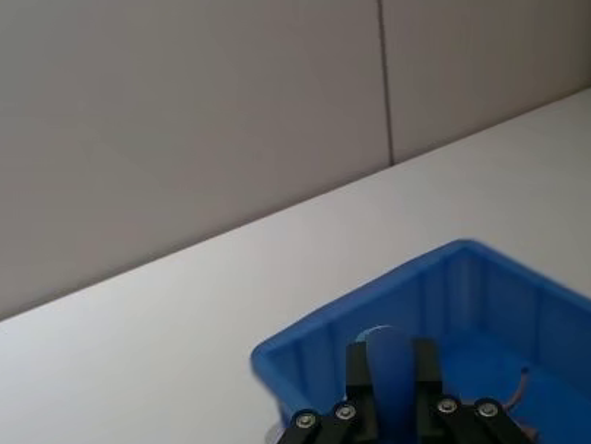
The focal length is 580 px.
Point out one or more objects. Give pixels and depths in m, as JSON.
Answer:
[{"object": "doll", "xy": [384, 383], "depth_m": 0.162}]

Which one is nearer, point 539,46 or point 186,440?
point 186,440

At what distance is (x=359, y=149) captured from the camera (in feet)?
2.139

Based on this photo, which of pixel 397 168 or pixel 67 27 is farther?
pixel 397 168

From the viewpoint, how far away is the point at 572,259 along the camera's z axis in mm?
474

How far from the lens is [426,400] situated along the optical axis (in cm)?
15.6

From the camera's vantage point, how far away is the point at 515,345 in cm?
38.1

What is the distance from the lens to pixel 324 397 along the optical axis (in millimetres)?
357

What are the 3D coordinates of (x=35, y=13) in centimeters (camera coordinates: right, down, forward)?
(-19.4, -15.6, 43.7)

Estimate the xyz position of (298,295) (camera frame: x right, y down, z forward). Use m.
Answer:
(0.003, 0.060, 0.484)

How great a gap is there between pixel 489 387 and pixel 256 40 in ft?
1.190

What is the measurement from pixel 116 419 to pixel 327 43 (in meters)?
0.387

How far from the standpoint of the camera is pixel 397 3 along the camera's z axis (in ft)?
1.988

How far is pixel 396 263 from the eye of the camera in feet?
1.652

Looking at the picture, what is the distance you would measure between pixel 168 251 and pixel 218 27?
0.217 meters

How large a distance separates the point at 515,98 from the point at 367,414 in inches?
28.01

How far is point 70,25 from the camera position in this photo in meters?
0.452

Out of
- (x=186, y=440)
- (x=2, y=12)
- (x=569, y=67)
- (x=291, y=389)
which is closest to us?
(x=291, y=389)
